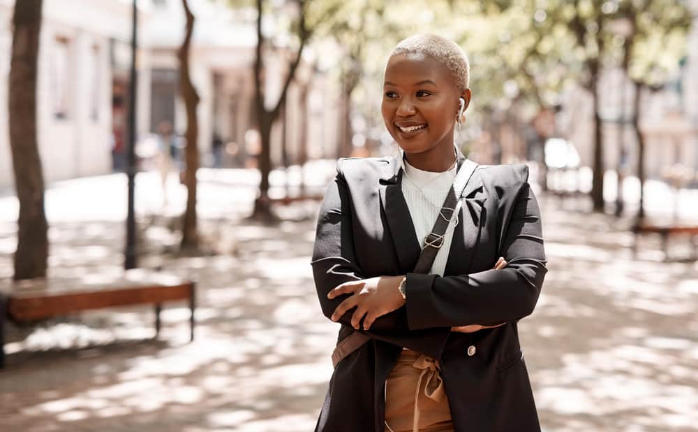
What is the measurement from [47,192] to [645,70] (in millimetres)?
16540

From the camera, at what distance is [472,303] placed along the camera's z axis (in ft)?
7.71

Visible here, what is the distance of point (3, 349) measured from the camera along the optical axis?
22.5 ft

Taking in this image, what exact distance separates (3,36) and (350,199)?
25221mm

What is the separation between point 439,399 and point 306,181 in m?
35.9

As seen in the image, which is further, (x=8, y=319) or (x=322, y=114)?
(x=322, y=114)

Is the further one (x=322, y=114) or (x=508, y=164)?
(x=322, y=114)

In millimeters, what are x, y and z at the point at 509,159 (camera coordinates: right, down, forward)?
(7425, -2625, 44000)

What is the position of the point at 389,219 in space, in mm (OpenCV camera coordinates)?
(103, 10, 2438)

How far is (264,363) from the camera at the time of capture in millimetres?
7137

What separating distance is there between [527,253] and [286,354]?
203 inches

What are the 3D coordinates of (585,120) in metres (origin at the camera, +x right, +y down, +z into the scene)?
(18.31, -7.38, 73.88)

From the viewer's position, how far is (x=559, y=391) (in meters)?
6.41

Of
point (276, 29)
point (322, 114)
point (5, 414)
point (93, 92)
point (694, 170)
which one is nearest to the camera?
point (5, 414)

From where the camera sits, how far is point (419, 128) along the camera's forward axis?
8.02 ft

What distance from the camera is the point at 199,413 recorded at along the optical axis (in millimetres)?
5699

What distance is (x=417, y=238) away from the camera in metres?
2.43

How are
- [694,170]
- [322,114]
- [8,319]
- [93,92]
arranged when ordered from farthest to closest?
1. [322,114]
2. [694,170]
3. [93,92]
4. [8,319]

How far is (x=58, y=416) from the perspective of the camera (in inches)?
222

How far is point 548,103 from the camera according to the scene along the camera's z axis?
126ft

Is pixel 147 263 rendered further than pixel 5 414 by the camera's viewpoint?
Yes

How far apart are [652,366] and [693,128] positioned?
45.9 meters

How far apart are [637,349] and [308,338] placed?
9.03 feet
